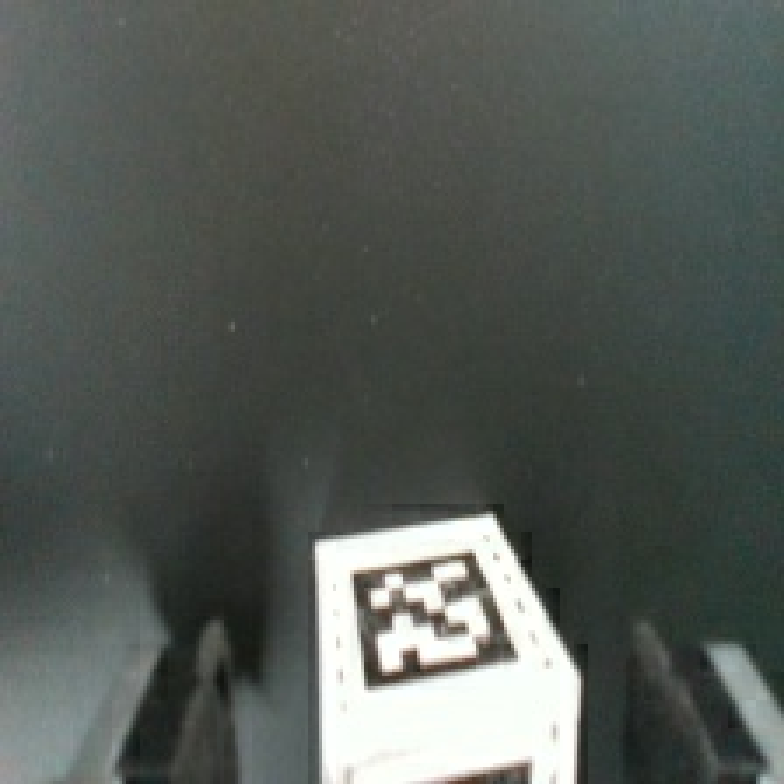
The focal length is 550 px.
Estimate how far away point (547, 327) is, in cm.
9.4
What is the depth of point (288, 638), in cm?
9.3
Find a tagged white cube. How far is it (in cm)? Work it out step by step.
Pixel: (439, 656)
Endpoints: (318, 654), (566, 648)
Size in the image = √((566 − 318)² + (654 − 648)²) = 248 px
Real size ≈ 3.3 cm
Depth = focal length × real size / size in the image = 550 × 3.3 / 248 = 7.3 cm
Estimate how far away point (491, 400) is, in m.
0.094
